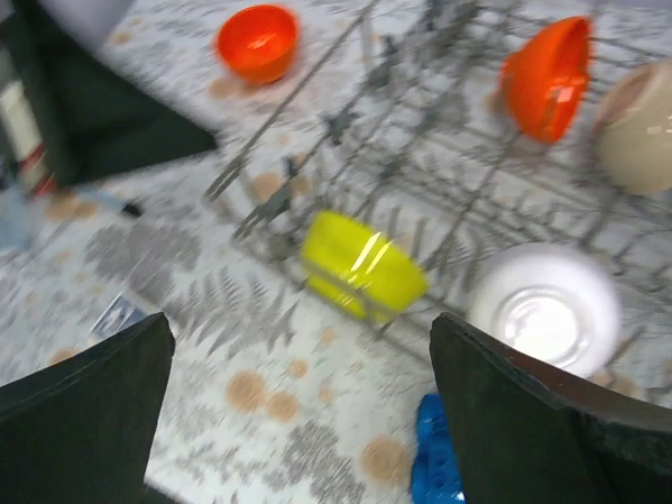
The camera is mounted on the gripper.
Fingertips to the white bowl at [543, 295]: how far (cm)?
25

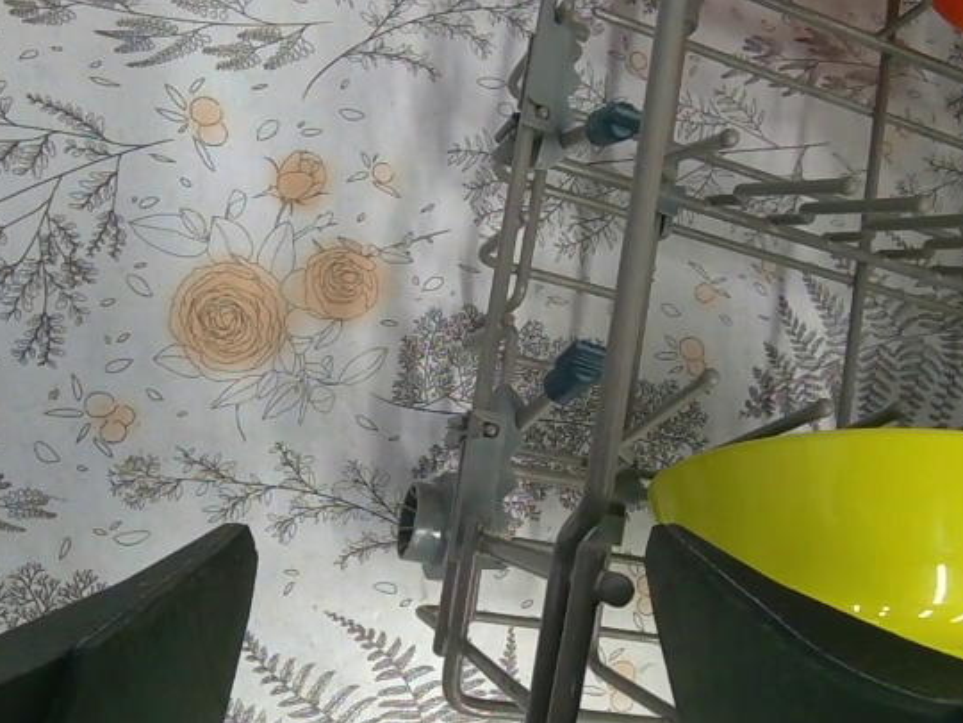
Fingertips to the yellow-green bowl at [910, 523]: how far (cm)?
11

